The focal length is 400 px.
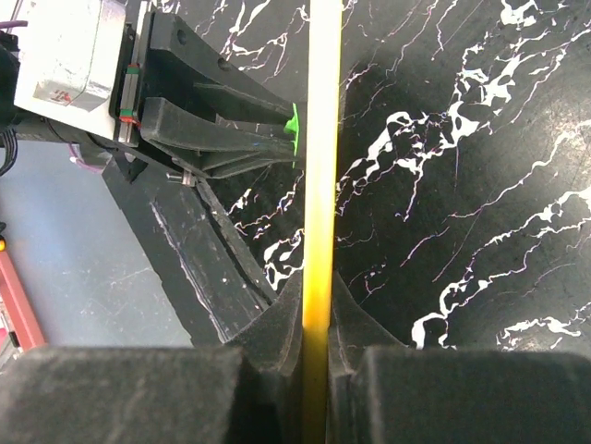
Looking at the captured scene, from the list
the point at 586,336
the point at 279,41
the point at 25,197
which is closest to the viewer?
the point at 586,336

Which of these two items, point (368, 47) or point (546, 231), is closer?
point (546, 231)

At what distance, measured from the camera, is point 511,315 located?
29.1 cm

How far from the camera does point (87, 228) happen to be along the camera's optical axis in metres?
0.615

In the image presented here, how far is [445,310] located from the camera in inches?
12.56

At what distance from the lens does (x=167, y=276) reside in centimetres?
51.5

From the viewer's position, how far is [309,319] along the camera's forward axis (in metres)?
0.090

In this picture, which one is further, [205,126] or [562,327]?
[562,327]

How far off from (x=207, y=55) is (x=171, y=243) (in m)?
0.315

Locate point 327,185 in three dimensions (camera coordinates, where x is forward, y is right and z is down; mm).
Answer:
(84, 7, -8)

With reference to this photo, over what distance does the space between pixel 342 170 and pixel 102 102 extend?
0.225 m

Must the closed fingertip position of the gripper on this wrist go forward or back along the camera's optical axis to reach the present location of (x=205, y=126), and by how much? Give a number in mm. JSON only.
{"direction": "forward", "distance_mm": 89}

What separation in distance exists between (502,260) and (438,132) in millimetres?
111

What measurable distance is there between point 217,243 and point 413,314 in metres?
0.235

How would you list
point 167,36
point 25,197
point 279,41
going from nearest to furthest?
point 167,36, point 279,41, point 25,197

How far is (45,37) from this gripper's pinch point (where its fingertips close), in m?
0.130

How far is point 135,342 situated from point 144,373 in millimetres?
592

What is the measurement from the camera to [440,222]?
1.040ft

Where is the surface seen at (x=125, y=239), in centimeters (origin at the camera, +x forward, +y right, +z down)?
(56.2, -23.2, 2.4)

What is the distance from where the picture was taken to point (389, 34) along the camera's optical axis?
33.1cm

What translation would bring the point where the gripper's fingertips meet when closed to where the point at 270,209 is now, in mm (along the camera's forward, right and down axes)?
(266, -27, -32)

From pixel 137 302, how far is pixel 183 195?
17.5 centimetres

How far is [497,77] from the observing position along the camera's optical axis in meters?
0.286

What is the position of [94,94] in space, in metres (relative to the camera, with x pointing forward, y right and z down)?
(0.172, -0.083, -0.053)

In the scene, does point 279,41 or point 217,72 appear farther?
point 279,41

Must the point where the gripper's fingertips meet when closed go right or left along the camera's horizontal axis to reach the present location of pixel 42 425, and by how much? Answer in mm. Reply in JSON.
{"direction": "left", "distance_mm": 22}

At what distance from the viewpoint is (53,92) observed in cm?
16.9
